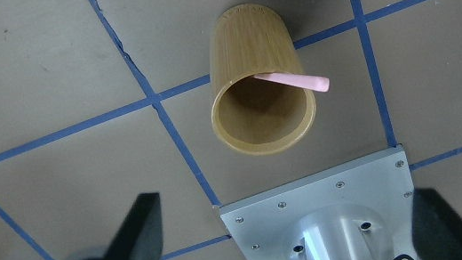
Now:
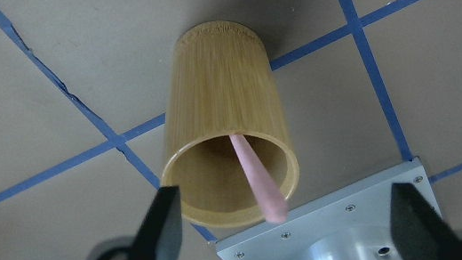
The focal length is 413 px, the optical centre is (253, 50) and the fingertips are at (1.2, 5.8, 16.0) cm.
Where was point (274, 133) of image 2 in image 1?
[302, 78]
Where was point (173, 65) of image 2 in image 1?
[216, 33]
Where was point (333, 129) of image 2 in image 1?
[333, 109]
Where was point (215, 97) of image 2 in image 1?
[257, 48]
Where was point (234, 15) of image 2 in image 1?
[266, 1]
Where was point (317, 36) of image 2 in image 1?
[329, 26]
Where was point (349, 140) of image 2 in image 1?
[345, 121]
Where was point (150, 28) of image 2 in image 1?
[199, 3]
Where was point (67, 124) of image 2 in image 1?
[116, 78]
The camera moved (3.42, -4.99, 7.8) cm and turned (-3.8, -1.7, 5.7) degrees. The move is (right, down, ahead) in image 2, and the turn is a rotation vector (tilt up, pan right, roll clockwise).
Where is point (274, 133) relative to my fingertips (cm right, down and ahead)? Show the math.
Match in image 1: (302, 78)
Lens distortion: small
With the camera's turn undone = (302, 78) rotated by (3.8, 1.7, -5.7) degrees = (316, 45)
Disparity in y = 45 - 133 = -88 px
Pixels from centre = 45 - 50 = -5 px
Depth = (focal length * move down - pixels from centre * move ahead) / disparity = (413 * (-4.99) - (-5) * 7.8) / (-88) = (-2060.87 - (-39)) / (-88) = -2021.87 / (-88) = 23.0 cm
Right of the camera = (x - centre x) * depth / focal length = (274 - 253) * 23.0 / 413 = 1.2 cm
Down from the camera = (y - centre y) * depth / focal length = (133 - 50) * 23.0 / 413 = 4.6 cm
From the fingertips = (right, down, depth) - fingertips = (1.2, 4.6, 23.0) - (1.2, 5.8, 16.0) = (0.0, -1.2, 7.0) cm
Would closing now pinch that exact spot? no
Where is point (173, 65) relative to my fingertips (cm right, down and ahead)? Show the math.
Match in image 1: (216, 33)
Lens distortion: small
With the camera's turn undone = (216, 33) rotated by (3.8, 1.7, -5.7) degrees = (225, 9)
Disparity in y = 9 - 65 = -56 px
Pixels from centre = 9 - 50 = -41 px
Depth = (focal length * move down - pixels from centre * move ahead) / disparity = (413 * (-4.99) - (-41) * 7.8) / (-56) = (-2060.87 - (-319.8)) / (-56) = -1741.07 / (-56) = 31.1 cm
Right of the camera = (x - centre x) * depth / focal length = (173 - 253) * 31.1 / 413 = -6.0 cm
Down from the camera = (y - centre y) * depth / focal length = (65 - 50) * 31.1 / 413 = 1.1 cm
From the fingertips = (right, down, depth) - fingertips = (-6.0, 1.1, 31.1) - (1.2, 5.8, 16.0) = (-7.2, -4.7, 15.1) cm
Would closing now pinch that exact spot? no
